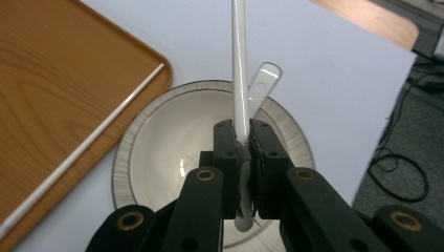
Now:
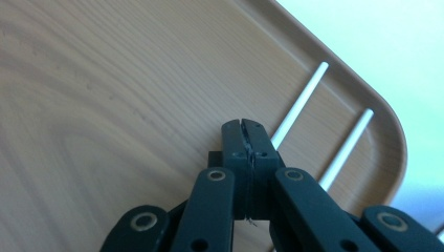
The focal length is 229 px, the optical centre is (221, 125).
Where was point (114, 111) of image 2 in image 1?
[44, 75]
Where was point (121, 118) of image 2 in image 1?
[47, 77]
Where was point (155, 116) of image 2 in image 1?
[62, 75]
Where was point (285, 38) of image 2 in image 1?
[126, 40]
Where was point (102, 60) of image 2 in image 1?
[41, 57]
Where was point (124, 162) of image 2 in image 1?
[46, 92]
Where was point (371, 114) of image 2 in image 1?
[162, 65]
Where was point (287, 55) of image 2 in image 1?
[127, 47]
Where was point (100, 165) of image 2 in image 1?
[35, 94]
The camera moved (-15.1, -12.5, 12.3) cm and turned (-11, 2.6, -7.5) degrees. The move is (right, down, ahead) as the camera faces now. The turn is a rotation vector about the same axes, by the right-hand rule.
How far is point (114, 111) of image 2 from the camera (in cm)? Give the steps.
Same point in image 1: (44, 75)
Lens distortion: small
Corrected for the turn = (44, 75) rotated by (11, -2.6, 7.5) degrees = (24, -4)
Shift in y = -4 − 111 = -115 px
Pixels from centre = -4 − 125 = -129 px
Depth = (focal length × move down − pixels from centre × move ahead) / shift = (229 × (-12.5) − (-129) × 12.3) / (-115) = (-2862.5 − (-1586.7)) / (-115) = -1275.8 / (-115) = 11.1 cm
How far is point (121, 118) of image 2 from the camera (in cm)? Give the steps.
Same point in image 1: (47, 77)
Lens distortion: small
Corrected for the turn = (47, 77) rotated by (11, -2.6, 7.5) degrees = (28, -1)
Shift in y = -1 − 118 = -119 px
Pixels from centre = -1 − 125 = -126 px
Depth = (focal length × move down − pixels from centre × move ahead) / shift = (229 × (-12.5) − (-126) × 12.3) / (-119) = (-2862.5 − (-1549.8)) / (-119) = -1312.7 / (-119) = 11.0 cm
